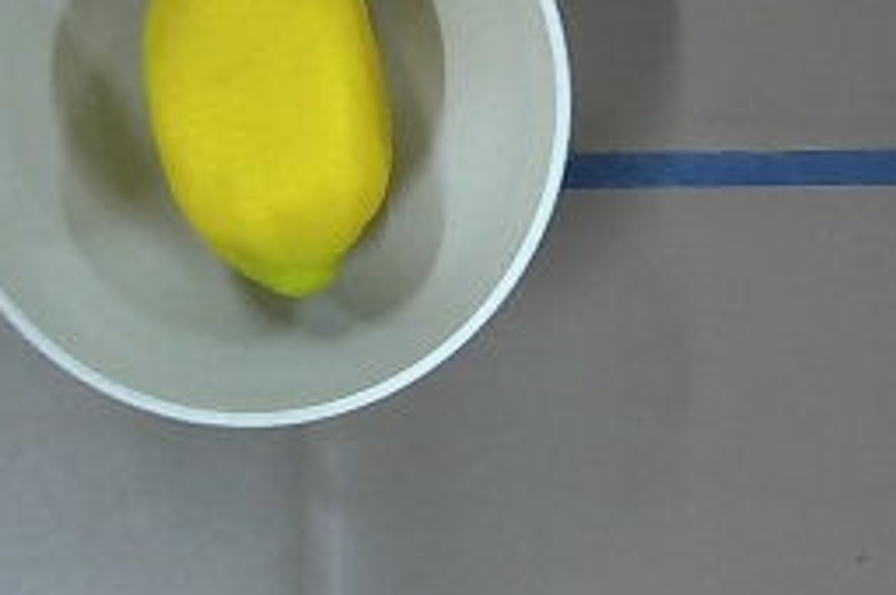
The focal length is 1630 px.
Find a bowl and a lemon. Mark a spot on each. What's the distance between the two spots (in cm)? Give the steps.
Bowl: at (61, 218), depth: about 41.9 cm
Lemon: at (264, 71), depth: about 39.2 cm
Gap in the image plane: about 6.6 cm
Depth gap = 41.9 - 39.2 = 2.7 cm
Total distance = sqrt(gap in the image plane^2 + depth gap^2) = sqrt(6.6^2 + 2.7^2) = 7.1 cm
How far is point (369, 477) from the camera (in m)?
0.459
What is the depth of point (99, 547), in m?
0.460
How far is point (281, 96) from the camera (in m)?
0.392
